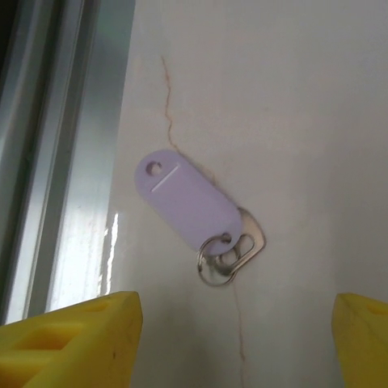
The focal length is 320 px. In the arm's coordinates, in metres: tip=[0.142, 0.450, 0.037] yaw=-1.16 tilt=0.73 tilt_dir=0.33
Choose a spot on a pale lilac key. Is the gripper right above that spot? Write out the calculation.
Pale lilac key: pixel (190, 202)
Spot straight below the gripper: (232, 302)
Gap right in the picture ≈ -0.017 m
Gap up in the picture ≈ 0.037 m
Picture right, in the arm's axes = (cos(yaw), sin(yaw)) = (cos(-1.16), sin(-1.16)) = (0.399, -0.917)
Picture up, in the arm's axes = (-sin(yaw), cos(yaw)) = (0.917, 0.399)
Move = gap right * picture right + gap up * picture up = -0.017 * (0.399, -0.917) + 0.037 * (0.917, 0.399) = (0.027, 0.030) m
New position = tip + move = (0.142, 0.450) + (0.027, 0.030) = (0.169, 0.480) m
Distance to move = sqrt(0.027^2 + 0.030^2) = 0.040 m
Lined up (within 0.02 m)? 0.040 >= 0.02, so no
